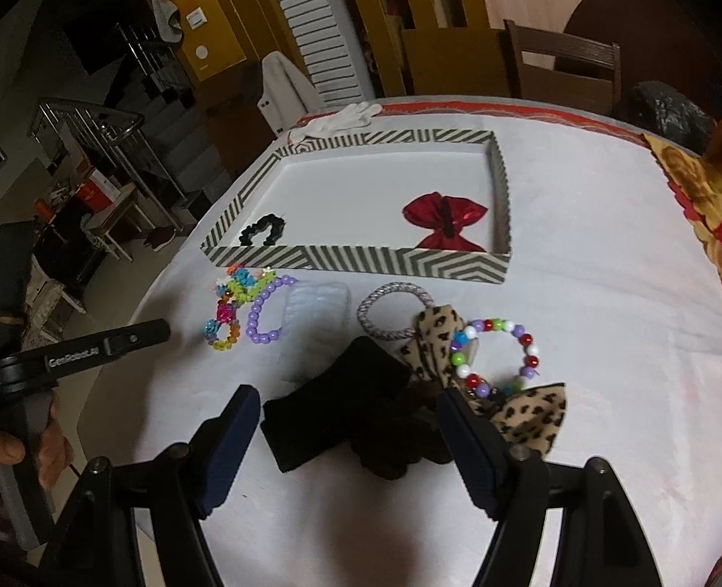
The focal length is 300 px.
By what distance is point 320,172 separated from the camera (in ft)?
1.348

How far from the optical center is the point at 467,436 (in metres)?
0.082

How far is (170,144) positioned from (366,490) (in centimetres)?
310.4

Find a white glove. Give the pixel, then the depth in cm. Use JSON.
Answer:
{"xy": [345, 116], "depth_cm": 52.4}

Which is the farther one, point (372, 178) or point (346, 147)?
point (346, 147)

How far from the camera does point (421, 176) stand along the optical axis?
347 mm

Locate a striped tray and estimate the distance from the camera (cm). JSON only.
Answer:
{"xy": [360, 261], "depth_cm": 26.3}

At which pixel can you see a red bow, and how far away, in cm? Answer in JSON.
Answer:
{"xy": [446, 219], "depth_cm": 26.6}

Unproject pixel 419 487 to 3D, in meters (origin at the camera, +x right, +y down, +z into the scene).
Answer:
(0.040, 0.124, 0.163)

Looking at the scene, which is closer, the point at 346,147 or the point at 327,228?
the point at 327,228

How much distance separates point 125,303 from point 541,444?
8.111 feet

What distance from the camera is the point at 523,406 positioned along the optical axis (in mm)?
146

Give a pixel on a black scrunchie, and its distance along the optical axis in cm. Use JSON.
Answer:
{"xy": [264, 231], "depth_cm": 35.7}

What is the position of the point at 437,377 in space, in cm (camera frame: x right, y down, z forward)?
(5.1, 5.5, 18.9)

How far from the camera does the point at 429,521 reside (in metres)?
0.146

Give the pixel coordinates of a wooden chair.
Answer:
(566, 59)

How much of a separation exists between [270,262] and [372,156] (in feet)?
0.734

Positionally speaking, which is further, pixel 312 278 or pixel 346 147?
pixel 346 147

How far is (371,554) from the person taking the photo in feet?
0.458

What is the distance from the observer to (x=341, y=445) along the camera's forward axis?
0.629 ft

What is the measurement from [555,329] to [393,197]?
0.731 ft

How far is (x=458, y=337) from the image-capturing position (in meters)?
0.197

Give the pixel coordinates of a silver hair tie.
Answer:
(394, 315)
